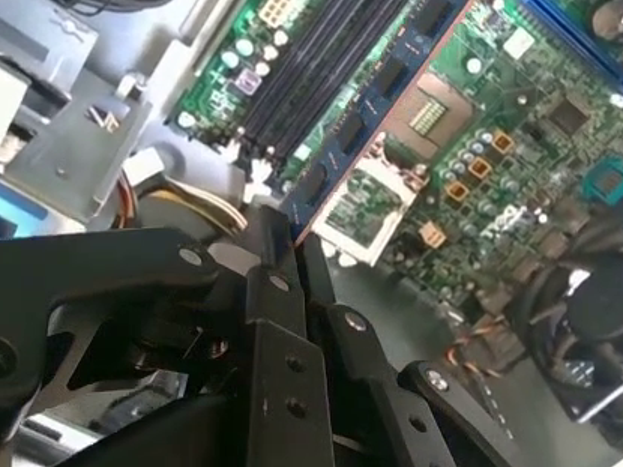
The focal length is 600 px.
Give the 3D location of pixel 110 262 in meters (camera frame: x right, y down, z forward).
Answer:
(-0.032, 0.004, 0.091)

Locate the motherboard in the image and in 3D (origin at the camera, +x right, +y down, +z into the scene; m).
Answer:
(530, 159), at (0.130, -0.043, 0.367)

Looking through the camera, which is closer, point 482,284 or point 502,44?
point 502,44

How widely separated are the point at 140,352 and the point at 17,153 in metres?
0.140

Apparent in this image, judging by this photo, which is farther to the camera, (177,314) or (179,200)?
(179,200)

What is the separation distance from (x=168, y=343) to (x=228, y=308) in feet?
0.042

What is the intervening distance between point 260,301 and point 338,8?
242 mm

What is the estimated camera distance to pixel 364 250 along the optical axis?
36.1cm

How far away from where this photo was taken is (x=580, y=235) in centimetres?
34.0

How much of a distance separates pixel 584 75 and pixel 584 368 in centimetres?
16.4

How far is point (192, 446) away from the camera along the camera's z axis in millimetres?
75

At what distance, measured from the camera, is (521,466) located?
0.328 ft

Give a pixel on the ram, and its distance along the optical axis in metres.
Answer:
(389,92), 0.142 metres

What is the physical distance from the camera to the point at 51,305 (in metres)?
0.078

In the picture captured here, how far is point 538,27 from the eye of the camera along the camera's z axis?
33.2 cm

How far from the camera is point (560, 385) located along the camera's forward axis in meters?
0.293

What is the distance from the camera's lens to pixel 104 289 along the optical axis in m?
0.086

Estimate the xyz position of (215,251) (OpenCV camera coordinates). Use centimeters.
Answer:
(-2.1, 0.4, 12.6)

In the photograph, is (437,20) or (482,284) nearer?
(437,20)
